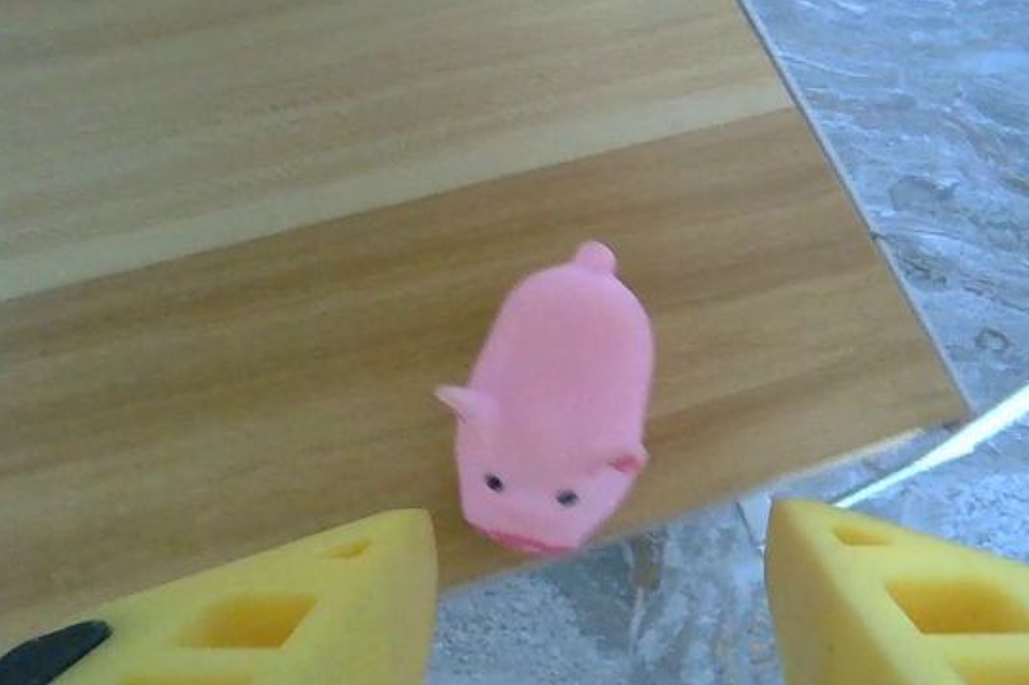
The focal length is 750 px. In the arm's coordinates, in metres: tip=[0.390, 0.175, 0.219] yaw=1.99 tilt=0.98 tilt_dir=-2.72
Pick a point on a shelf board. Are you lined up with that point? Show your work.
Shelf board: at (361, 85)
Going straight down, the gripper lands at: (602, 646)
Gap right in the image ≈ -0.055 m
Gap up in the image ≈ 0.110 m
Image right, in the arm's axes = (cos(yaw), sin(yaw)) = (cos(1.99), sin(1.99)) = (-0.407, 0.913)
Image up, in the arm's axes = (-sin(yaw), cos(yaw)) = (-0.913, -0.407)
Move = gap right × image right + gap up × image up = -0.055 × (-0.407, 0.913) + 0.110 × (-0.913, -0.407) = (-0.078, -0.095) m
New position = tip + move = (0.390, 0.175) + (-0.078, -0.095) = (0.312, 0.080) m
Length of the move = √((-0.078)² + (-0.095)²) = 0.123 m
Lined up (within 0.02 m)? 0.123 ≥ 0.02, so no
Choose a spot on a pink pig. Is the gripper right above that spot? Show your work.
Pink pig: at (553, 411)
Going straight down, the gripper lands at: (602, 646)
Gap right in the image ≈ -0.007 m
Gap up in the image ≈ 0.022 m
Image right, in the arm's axes = (cos(yaw), sin(yaw)) = (cos(1.99), sin(1.99)) = (-0.407, 0.913)
Image up, in the arm's axes = (-sin(yaw), cos(yaw)) = (-0.913, -0.407)
Move = gap right × image right + gap up × image up = -0.007 × (-0.407, 0.913) + 0.022 × (-0.913, -0.407) = (-0.017, -0.015) m
New position = tip + move = (0.390, 0.175) + (-0.017, -0.015) = (0.373, 0.160) m
Length of the move = √((-0.017)² + (-0.015)²) = 0.023 m
Lined up (within 0.02 m)? 0.023 ≥ 0.02, so no
